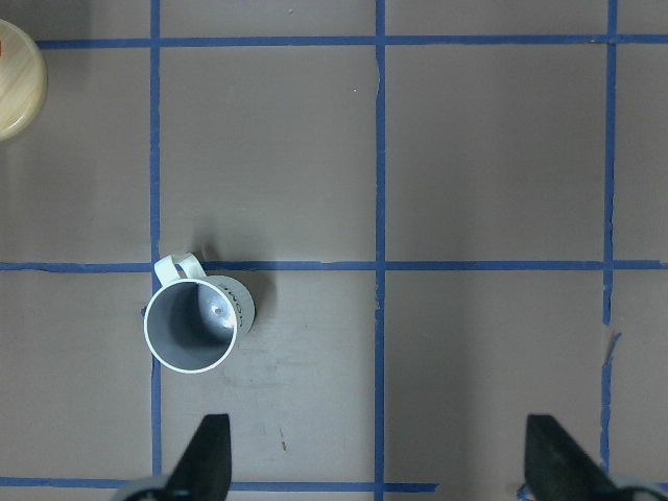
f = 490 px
camera depth of the point at column 319, row 371 (centimetres): 52.4
measured depth of the point at column 31, row 227 (centimetres): 52.1
the point at column 506, row 89 observed depth (centimetres): 50.5
depth of the point at column 624, row 66 (centimetres): 50.2
